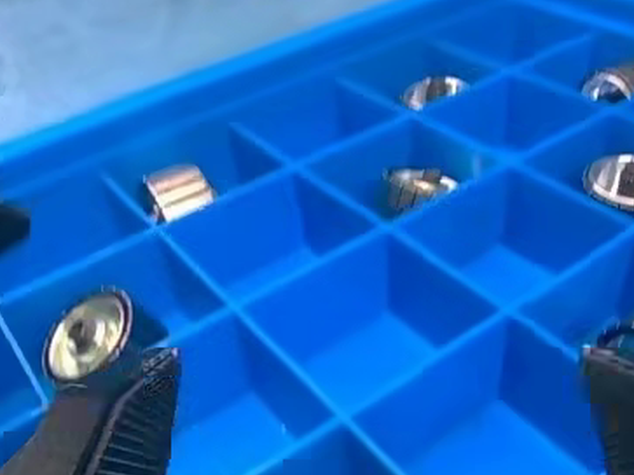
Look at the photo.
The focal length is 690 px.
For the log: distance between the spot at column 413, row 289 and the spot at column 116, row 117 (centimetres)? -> About 13.0 centimetres
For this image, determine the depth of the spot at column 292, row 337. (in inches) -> About 8.6 inches
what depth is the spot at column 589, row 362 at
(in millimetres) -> About 100 millimetres
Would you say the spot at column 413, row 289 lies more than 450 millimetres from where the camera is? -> No
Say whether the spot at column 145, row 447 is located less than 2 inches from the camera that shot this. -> No
